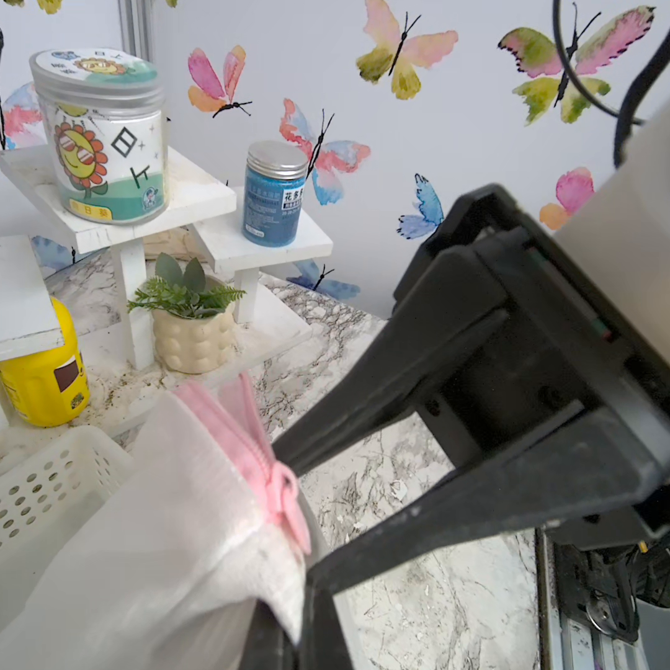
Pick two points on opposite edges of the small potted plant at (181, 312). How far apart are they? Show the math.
Physical span ≈ 13.2 cm
Edges: (142, 286), (233, 346)
Span in the image = √((233 - 142)² + (346 - 286)²) = 109 px
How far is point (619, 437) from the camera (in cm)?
9.8
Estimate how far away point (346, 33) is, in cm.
54.7
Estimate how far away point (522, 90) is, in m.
0.519
